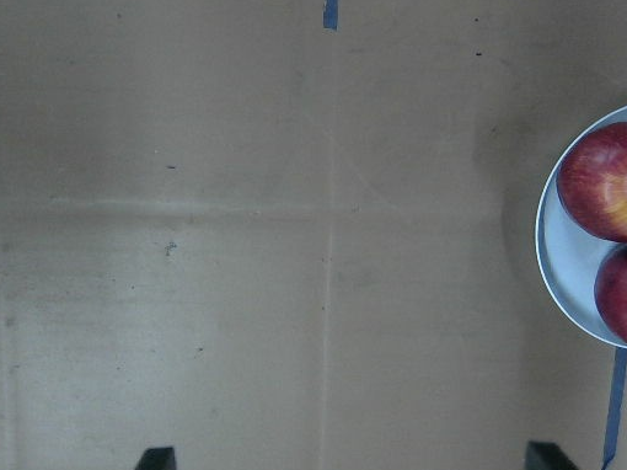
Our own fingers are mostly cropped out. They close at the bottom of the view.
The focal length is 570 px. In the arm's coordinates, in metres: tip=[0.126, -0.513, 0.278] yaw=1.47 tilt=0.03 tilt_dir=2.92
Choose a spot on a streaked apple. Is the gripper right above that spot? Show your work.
Streaked apple: pixel (626, 177)
Where the gripper would land: (322, 300)
Error right in the picture ~ 0.190 m
Error up in the picture ~ 0.087 m
Picture right, in the arm's axes = (cos(yaw), sin(yaw)) = (cos(1.47), sin(1.47)) = (0.101, 0.995)
Picture up, in the arm's axes = (-sin(yaw), cos(yaw)) = (-0.995, 0.101)
Move = error right * picture right + error up * picture up = 0.190 * (0.101, 0.995) + 0.087 * (-0.995, 0.101) = (-0.067, 0.198) m
Goal = tip + move = (0.126, -0.513) + (-0.067, 0.198) = (0.059, -0.315) m
Distance to move = sqrt((-0.067)**2 + 0.198**2) = 0.209 m
Lined up (within 0.02 m)? 0.209 >= 0.02, so no
